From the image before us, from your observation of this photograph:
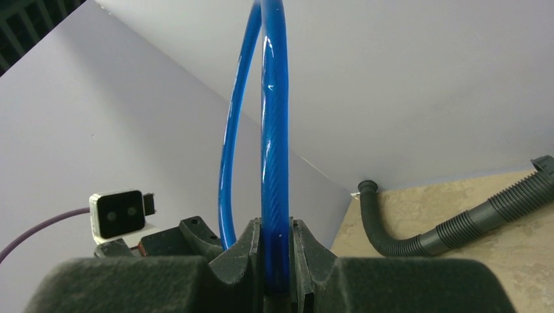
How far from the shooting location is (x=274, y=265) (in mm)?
117

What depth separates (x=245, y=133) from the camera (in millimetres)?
836

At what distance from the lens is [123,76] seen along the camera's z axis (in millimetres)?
735

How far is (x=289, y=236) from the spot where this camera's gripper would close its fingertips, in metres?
0.03

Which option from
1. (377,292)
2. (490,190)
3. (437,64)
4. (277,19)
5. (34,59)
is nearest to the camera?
(377,292)

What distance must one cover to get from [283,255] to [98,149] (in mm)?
717

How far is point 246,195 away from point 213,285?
2.523 feet

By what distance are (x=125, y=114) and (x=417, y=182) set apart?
0.75 metres

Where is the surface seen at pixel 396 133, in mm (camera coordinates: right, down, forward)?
(240, -56, 593)

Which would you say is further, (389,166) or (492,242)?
(389,166)

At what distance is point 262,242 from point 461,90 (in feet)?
1.50

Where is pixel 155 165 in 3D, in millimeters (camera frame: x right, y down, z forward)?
(-322, 14, 721)

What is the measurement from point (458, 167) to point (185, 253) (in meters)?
0.56

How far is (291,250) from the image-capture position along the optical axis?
0.369ft

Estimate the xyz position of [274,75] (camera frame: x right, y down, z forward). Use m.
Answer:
(-0.003, -0.037, 0.124)

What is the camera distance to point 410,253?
21.30 inches

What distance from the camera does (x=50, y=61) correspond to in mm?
676

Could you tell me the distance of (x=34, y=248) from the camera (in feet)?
1.95

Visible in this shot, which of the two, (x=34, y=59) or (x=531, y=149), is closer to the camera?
(x=531, y=149)

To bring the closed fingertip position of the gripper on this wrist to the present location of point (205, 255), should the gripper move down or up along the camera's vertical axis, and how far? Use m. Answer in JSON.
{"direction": "down", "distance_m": 0.048}

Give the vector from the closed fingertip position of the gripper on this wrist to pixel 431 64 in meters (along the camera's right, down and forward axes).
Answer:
(0.230, -0.182, 0.282)

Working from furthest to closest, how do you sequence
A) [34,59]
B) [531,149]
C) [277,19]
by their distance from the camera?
[34,59]
[531,149]
[277,19]

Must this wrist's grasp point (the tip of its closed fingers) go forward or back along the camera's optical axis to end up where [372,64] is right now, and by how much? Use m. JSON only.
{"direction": "forward", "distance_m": 0.341}

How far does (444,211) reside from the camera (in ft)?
1.89

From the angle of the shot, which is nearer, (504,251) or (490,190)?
(504,251)

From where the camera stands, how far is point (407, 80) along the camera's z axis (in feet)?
1.56

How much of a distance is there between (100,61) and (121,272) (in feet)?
2.83
